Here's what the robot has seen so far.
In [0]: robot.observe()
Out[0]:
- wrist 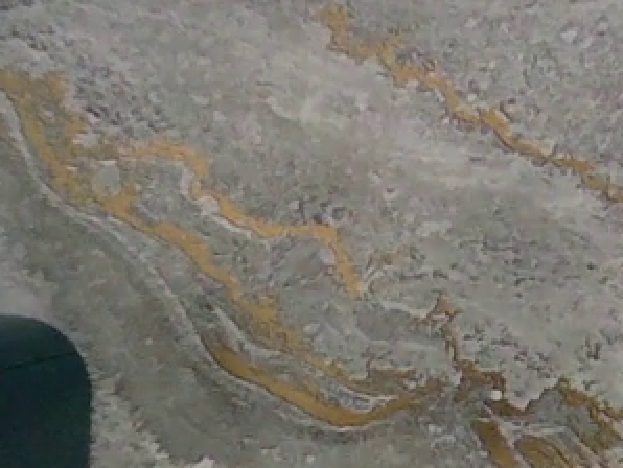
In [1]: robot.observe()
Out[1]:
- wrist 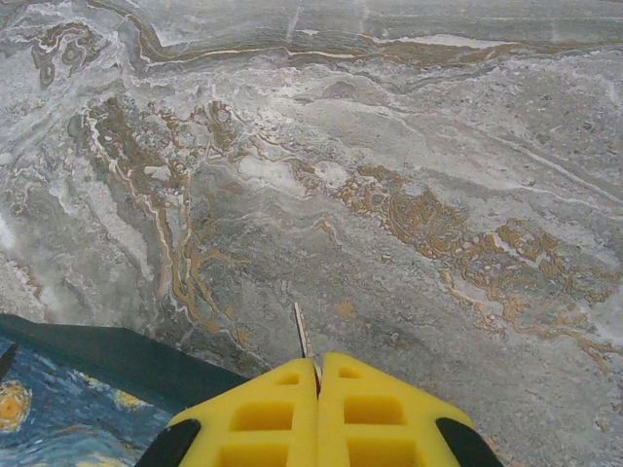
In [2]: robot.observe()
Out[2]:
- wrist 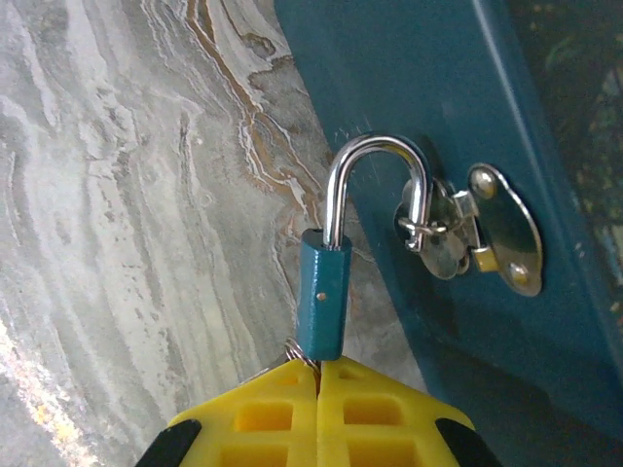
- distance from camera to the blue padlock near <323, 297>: 7.7 cm
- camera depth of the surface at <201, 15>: 11.0 cm
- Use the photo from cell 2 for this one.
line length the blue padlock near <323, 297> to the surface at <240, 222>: 4.5 cm
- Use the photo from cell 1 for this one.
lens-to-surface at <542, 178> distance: 16.9 cm
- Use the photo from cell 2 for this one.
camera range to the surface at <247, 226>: 11.3 cm
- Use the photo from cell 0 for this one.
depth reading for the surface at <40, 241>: 13.7 cm
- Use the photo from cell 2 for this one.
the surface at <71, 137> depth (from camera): 10.1 cm
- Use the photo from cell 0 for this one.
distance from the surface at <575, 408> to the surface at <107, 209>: 7.9 cm
